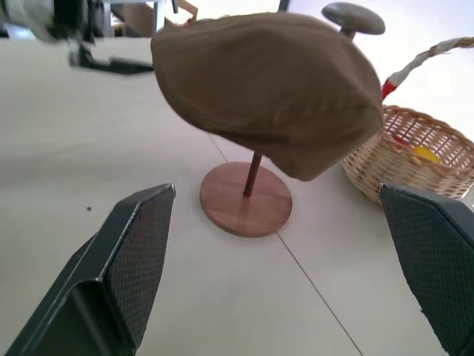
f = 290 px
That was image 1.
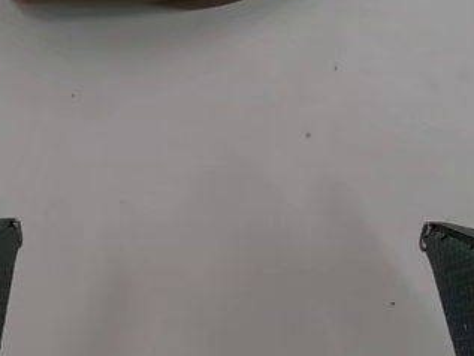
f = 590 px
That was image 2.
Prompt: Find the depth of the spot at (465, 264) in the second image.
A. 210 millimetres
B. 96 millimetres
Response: B. 96 millimetres

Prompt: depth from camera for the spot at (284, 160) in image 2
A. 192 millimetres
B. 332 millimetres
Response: A. 192 millimetres

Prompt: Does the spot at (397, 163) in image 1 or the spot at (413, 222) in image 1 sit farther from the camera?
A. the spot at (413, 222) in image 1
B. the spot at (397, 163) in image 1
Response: B. the spot at (397, 163) in image 1

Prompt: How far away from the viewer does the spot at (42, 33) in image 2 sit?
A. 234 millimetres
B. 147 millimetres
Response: A. 234 millimetres

